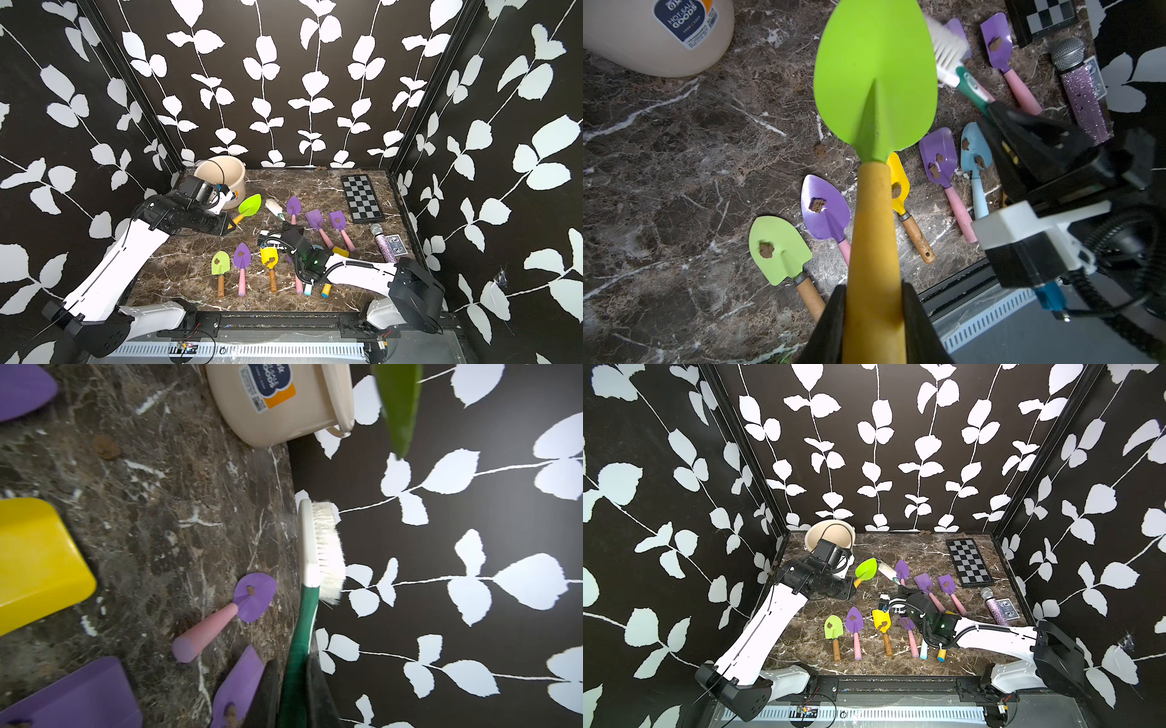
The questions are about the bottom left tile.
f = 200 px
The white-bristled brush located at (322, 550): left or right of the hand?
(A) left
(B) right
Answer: (B)
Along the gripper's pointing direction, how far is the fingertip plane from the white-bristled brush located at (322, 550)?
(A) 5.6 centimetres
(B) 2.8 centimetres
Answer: (A)
